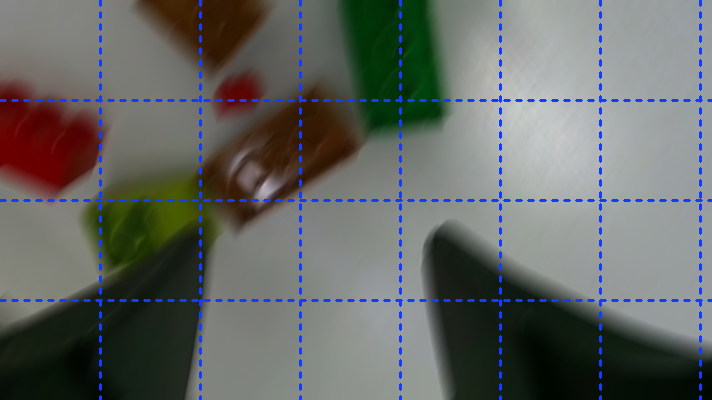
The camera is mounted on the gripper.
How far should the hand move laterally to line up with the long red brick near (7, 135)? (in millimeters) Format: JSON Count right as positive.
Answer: {"right_mm": -121}
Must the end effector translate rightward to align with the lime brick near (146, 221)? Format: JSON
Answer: {"estimate": false}
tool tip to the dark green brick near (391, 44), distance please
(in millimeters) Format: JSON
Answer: {"estimate_mm": 94}
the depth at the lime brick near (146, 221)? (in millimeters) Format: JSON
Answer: {"estimate_mm": 240}
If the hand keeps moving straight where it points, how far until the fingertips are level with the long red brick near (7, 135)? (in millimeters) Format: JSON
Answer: {"estimate_mm": 72}
